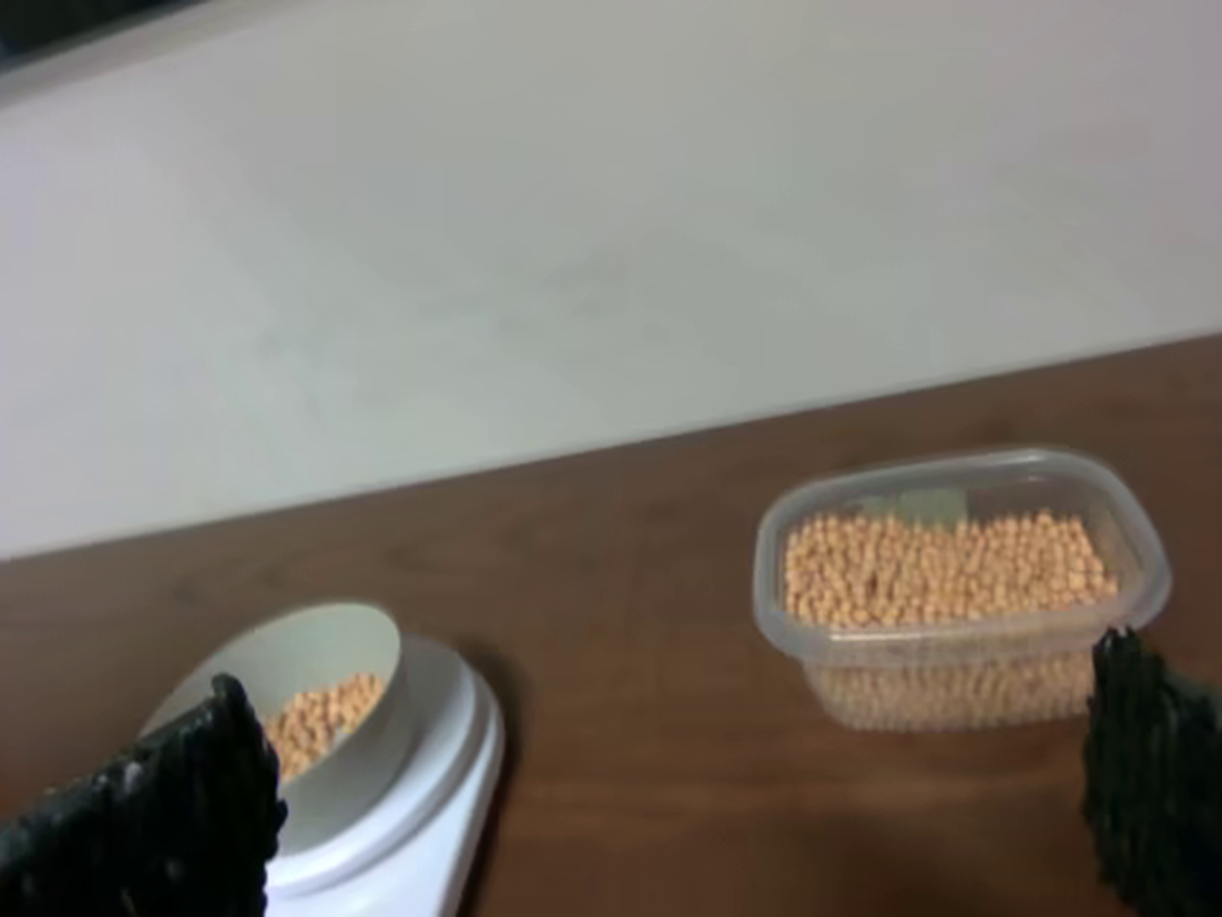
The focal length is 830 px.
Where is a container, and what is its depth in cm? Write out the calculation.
Location: (994, 671)
Edge pixels: (754, 612), (1170, 570)
Span in the image = √((1170 - 754)² + (612 - 570)²) = 418 px
Actual span ≈ 15.7 cm
Depth = focal length · actual span / span in the image = 830 · 15.7 / 418 = 31.2 cm
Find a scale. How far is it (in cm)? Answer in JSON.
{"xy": [388, 867], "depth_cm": 34.3}
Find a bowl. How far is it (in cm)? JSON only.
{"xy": [332, 640], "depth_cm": 41.5}
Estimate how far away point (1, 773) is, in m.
0.517
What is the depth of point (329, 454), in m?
0.700
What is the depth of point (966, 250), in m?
0.562
